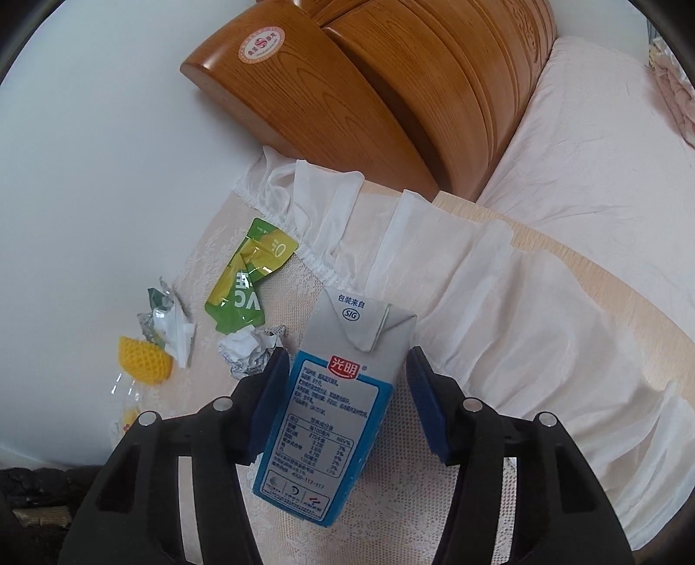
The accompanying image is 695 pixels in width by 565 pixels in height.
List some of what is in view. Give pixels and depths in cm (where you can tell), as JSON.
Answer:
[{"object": "pink bed", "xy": [586, 144]}, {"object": "wooden headboard", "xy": [347, 100], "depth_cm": 26.3}]

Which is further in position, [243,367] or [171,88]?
[171,88]

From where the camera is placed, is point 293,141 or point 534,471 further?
point 293,141

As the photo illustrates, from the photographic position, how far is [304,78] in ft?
0.740

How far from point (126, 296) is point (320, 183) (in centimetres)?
34.0

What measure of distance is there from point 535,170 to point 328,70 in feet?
1.546

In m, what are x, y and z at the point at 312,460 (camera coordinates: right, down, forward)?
(-0.014, 0.072, 0.095)

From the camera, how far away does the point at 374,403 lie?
0.319ft

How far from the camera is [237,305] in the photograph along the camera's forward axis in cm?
22.0

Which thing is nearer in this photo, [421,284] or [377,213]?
[421,284]

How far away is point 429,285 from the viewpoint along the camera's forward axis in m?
0.153

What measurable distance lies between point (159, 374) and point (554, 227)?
0.680 meters

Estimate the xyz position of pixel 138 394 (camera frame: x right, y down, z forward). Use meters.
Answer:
(-0.349, 0.181, 0.323)

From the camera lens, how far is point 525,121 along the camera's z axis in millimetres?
474

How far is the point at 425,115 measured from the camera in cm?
29.0

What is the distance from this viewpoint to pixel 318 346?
111mm

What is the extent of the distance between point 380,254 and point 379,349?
8.7 cm

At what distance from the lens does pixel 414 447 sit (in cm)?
13.0
